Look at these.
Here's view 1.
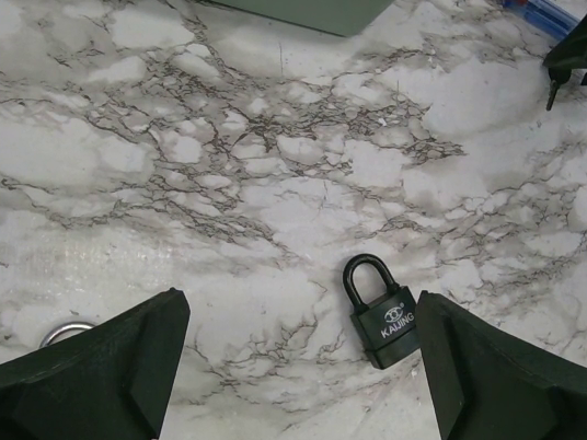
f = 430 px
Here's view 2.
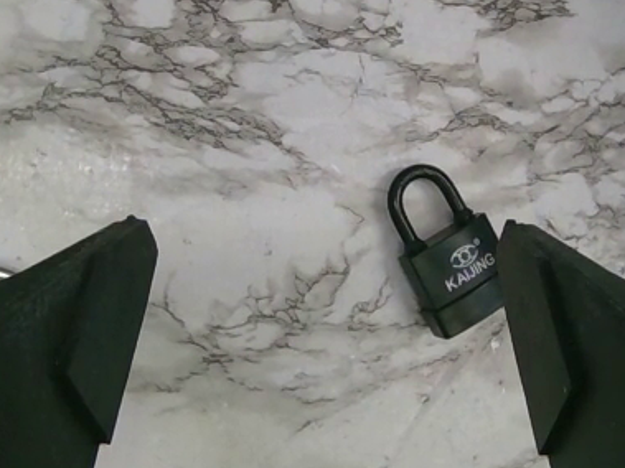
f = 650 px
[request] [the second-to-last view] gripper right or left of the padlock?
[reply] Left
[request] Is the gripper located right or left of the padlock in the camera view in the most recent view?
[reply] Left
